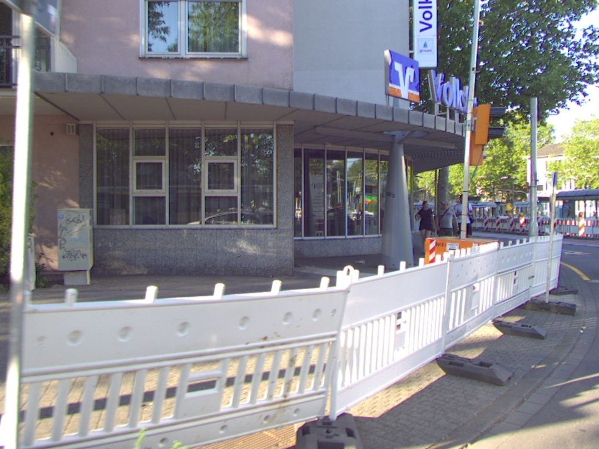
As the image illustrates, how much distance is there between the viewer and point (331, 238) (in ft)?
51.0

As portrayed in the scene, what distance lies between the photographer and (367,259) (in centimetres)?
1475

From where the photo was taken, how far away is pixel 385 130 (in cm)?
1337

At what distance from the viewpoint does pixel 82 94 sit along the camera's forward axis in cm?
845

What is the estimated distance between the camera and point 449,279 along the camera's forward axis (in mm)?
5631

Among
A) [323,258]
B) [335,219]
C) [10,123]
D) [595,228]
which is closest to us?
[10,123]

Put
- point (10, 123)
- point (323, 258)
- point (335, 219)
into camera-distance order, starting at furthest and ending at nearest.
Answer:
point (335, 219)
point (323, 258)
point (10, 123)

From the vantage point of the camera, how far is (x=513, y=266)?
26.7ft

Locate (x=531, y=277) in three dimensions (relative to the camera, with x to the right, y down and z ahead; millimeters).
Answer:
(3598, 795, 9152)

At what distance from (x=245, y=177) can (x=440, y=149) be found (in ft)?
29.2

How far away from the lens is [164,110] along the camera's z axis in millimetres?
10005

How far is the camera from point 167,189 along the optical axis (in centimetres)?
1087

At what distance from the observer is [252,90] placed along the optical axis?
363 inches

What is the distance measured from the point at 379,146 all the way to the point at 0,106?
10.5 m

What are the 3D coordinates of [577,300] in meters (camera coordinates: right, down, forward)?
(4.65, 1.24, 9.96)

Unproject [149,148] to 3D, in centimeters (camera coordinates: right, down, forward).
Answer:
(-307, -150, 1101)

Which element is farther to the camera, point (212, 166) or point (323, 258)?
point (323, 258)

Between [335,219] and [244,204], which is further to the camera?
[335,219]

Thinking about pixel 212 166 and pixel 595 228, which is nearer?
pixel 212 166

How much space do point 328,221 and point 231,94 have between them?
7.36 m

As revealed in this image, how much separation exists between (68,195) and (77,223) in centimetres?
190

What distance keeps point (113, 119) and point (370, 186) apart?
870 cm

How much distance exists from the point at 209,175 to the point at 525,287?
6045mm
